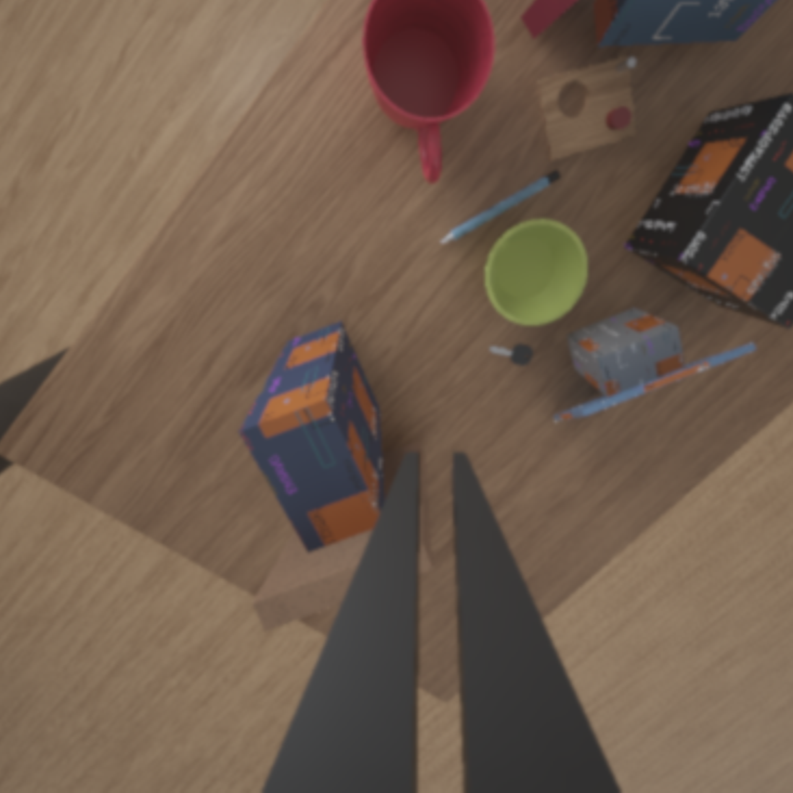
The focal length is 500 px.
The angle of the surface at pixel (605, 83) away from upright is 89 degrees.
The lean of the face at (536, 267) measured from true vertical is 90 degrees.
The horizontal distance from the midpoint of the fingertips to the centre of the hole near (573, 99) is 213 mm.
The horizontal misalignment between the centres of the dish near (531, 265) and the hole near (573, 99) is 147 mm.
